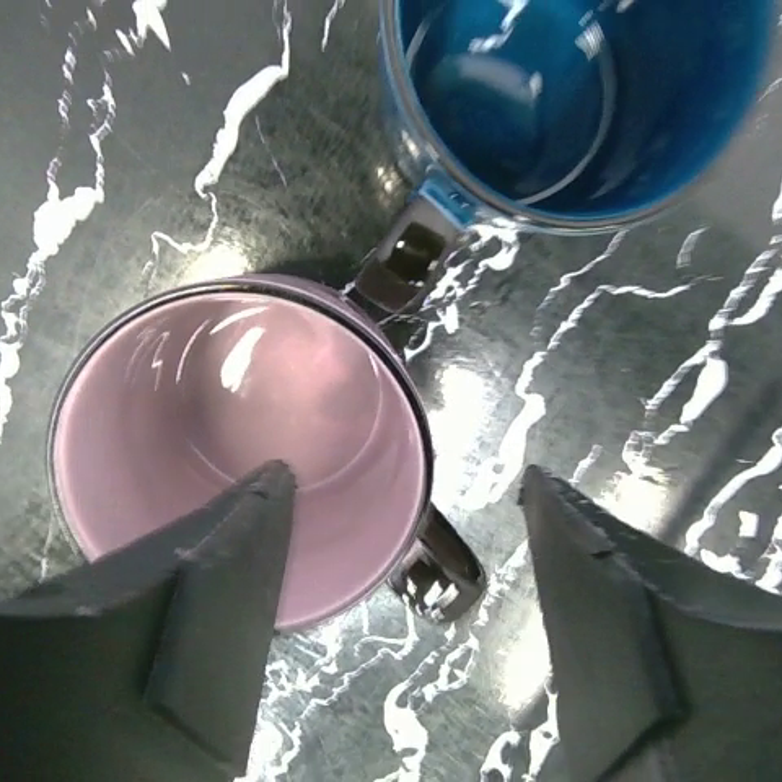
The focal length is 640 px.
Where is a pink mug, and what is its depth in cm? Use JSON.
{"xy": [222, 408], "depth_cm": 22.0}
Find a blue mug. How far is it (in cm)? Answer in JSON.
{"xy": [580, 98], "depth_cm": 21.6}
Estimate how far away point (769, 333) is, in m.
0.25
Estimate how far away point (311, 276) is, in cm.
22.3
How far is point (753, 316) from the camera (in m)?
0.24
